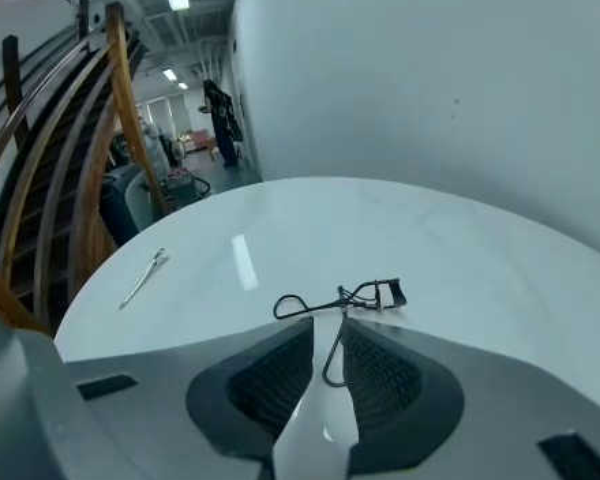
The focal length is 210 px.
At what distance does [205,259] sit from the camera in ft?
0.816

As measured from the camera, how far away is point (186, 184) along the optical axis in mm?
2193

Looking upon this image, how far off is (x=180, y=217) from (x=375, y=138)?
0.489 meters

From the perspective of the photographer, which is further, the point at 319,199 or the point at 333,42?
the point at 333,42

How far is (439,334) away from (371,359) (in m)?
0.087

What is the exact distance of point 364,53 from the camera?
1.262 feet

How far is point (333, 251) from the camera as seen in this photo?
0.738ft

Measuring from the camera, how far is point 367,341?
0.086 metres

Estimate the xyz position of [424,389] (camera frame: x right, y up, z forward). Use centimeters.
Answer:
(3.6, -4.7, 5.0)

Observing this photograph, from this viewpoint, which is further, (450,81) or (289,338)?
(450,81)

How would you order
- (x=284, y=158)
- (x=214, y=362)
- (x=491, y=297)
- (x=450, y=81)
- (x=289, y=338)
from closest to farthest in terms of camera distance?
(x=214, y=362) → (x=289, y=338) → (x=491, y=297) → (x=450, y=81) → (x=284, y=158)

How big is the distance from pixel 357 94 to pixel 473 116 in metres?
0.346

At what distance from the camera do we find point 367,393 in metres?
0.083

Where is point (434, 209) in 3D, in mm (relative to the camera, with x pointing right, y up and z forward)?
(194, 43, 258)

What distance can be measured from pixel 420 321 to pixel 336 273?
88 millimetres

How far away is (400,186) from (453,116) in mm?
163

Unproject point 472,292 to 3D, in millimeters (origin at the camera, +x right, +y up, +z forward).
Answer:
(152, -51, 145)

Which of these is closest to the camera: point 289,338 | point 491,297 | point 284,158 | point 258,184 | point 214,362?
point 214,362

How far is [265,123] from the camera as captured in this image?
1.613m

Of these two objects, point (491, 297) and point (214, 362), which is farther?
point (491, 297)

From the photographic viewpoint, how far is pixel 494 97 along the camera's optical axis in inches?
7.15

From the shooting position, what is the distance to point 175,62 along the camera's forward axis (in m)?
2.858

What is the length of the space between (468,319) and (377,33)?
1.903 ft
